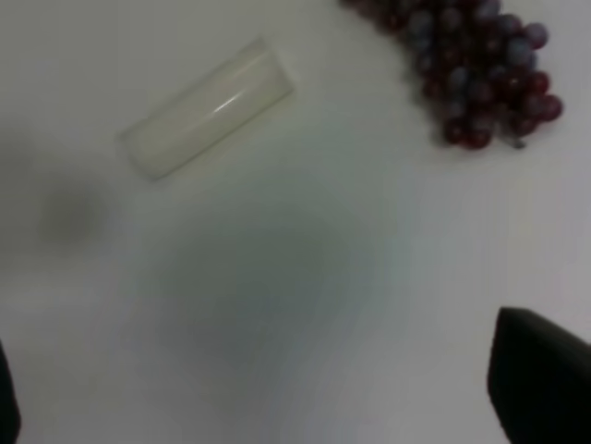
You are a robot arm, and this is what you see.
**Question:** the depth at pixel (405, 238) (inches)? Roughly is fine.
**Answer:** Roughly 16 in from the viewpoint.

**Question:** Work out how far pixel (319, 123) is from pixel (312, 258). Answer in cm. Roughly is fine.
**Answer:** I'd say 11 cm.

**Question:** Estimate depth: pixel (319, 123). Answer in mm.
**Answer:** 464 mm or so.

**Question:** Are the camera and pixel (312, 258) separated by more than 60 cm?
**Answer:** No.

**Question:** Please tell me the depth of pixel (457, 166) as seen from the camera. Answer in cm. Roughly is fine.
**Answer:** 41 cm or so.

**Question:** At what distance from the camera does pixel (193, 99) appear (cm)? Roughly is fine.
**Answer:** Roughly 47 cm from the viewpoint.

